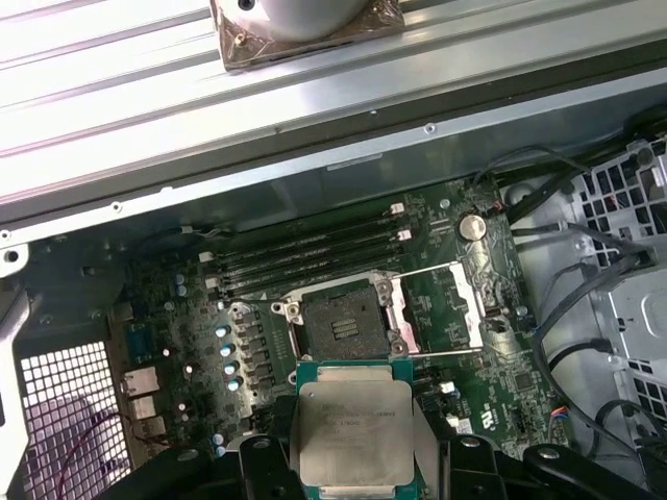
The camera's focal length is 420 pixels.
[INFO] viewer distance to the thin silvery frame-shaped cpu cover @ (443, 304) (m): 0.317
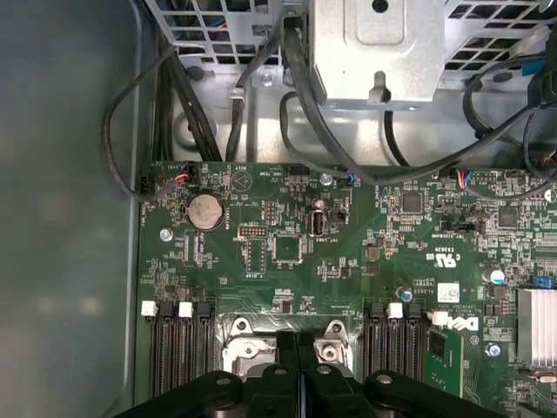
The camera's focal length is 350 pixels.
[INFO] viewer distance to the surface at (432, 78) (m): 0.126
